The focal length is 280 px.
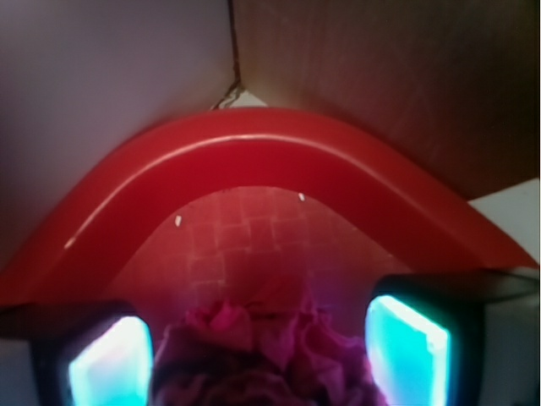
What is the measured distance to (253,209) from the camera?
86mm

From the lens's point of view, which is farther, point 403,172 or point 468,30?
point 403,172

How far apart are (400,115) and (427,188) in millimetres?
20

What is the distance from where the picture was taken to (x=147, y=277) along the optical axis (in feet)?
0.266

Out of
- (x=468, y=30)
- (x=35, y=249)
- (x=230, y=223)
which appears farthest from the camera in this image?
(x=230, y=223)

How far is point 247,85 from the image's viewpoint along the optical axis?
0.095 metres

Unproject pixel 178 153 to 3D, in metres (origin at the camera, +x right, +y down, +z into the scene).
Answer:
(-0.021, -0.014, 0.074)

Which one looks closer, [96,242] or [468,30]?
[468,30]

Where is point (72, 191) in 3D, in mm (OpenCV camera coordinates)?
(-48, -4, 70)

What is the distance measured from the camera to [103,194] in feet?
0.224

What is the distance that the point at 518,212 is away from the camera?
0.092 m

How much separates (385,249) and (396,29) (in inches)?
2.28

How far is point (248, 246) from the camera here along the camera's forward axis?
3.26 inches

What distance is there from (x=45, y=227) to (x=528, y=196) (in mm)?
156

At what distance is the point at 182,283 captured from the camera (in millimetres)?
80

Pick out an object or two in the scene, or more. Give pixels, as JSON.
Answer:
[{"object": "paper", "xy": [270, 359]}]

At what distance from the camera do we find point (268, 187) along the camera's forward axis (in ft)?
0.286
